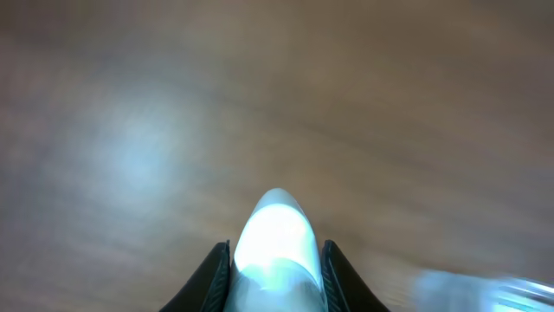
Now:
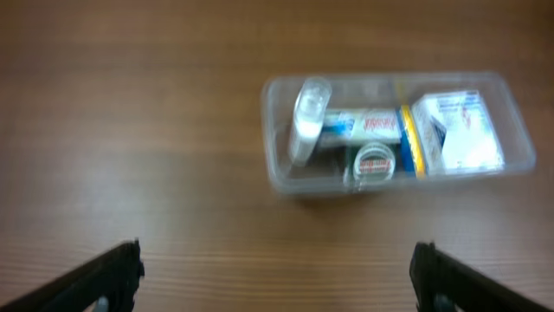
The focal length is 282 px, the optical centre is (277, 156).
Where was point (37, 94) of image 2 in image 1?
[101, 105]
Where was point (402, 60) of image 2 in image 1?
out of view
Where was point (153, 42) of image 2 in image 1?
[280, 78]
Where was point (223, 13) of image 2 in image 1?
[384, 65]
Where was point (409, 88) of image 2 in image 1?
out of view
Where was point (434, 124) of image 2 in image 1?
out of view
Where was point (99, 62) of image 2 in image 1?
[198, 84]
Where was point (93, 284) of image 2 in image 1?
on the gripper
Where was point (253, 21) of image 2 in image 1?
[420, 91]
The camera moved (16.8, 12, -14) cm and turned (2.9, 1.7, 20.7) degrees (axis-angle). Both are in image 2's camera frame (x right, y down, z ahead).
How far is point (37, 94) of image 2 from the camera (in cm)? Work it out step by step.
Same point in image 1: (101, 105)
Lens distortion: small
Corrected for the turn = (101, 105) rotated by (-2.9, -1.7, -20.7) degrees = (85, 186)
Parallax in y = 186 - 94 = 92 px
Pixels from centre = 186 - 156 = 30 px
Depth = (focal length * move down - pixels from centre * move ahead) / parallax = (282 * 12 - 30 * (-14)) / 92 = (3384 - (-420)) / 92 = 3804 / 92 = 41.3 cm
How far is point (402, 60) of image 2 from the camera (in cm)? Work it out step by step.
Same point in image 1: out of view, so can't triangulate
Depth by eye ≈ 48.6 cm
